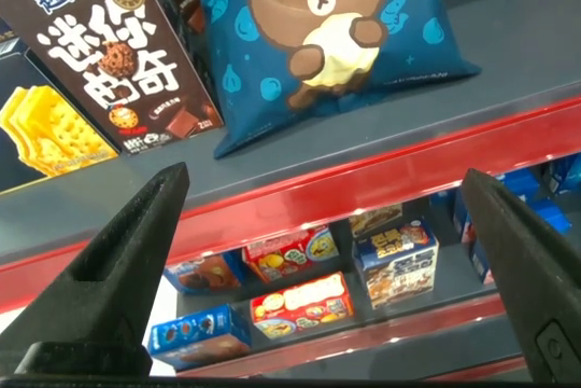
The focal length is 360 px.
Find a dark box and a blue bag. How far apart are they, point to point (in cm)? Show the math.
Dark box: pixel (114, 65), depth ≈ 23.5 cm
Blue bag: pixel (328, 43), depth ≈ 21.4 cm
Difference across the image ≈ 14.1 cm
Depth difference = 23.5 − 21.4 = 2.1 cm
Total distance = √(difference across the image² + depth difference²) = √(14.1² + 2.1²) = 14.3 cm
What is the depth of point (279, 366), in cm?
58.1
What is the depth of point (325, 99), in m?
0.25
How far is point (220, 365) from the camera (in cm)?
57.9
